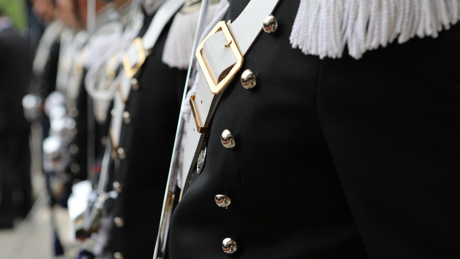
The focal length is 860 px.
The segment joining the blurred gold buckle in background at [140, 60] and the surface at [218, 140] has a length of 0.531 m.
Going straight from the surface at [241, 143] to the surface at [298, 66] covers 0.118 m.
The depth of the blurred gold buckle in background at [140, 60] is 1.519 m.
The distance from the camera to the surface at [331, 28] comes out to 0.892 m.
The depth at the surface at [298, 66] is 0.943 m.
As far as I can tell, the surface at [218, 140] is 1.026 m from the camera.
